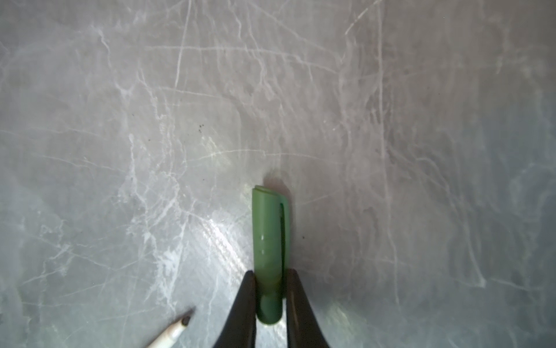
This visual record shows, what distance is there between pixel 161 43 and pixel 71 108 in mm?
66

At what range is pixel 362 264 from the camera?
0.093 meters

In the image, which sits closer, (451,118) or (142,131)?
(451,118)

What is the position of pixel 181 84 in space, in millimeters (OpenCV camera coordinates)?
(-47, -41, 101)

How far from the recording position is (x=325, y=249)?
95mm

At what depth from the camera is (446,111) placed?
84mm

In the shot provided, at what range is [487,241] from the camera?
0.085m

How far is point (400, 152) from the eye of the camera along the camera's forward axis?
88mm

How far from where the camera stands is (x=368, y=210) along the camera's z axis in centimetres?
9.1

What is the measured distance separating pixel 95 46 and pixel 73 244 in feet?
0.357

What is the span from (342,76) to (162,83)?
92 mm

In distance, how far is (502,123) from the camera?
0.082 meters

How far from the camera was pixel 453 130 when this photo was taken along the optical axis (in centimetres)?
8.4

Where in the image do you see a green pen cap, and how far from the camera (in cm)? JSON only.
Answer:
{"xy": [269, 235], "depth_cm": 8.7}

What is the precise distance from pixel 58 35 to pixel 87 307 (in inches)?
5.91

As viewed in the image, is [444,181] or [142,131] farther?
[142,131]

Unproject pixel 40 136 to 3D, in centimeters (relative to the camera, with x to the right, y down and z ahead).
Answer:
(-13.8, -1.8, 11.6)
